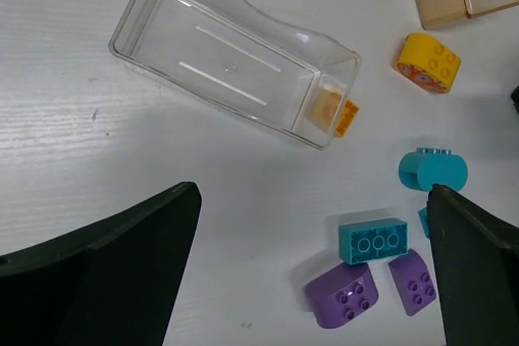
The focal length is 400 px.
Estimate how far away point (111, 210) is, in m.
0.300
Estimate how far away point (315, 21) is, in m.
0.363
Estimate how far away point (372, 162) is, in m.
0.393
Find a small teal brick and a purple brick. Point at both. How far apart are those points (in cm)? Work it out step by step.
Small teal brick: pixel (380, 239), depth ≈ 37.7 cm
Purple brick: pixel (343, 293), depth ≈ 33.9 cm
Offset in the image plane ≈ 5.3 cm
Depth offset = 37.7 - 33.9 = 3.8 cm
Straight-line distance = sqrt(offset in the image plane^2 + depth offset^2) = sqrt(5.3^2 + 3.8^2) = 6.5 cm
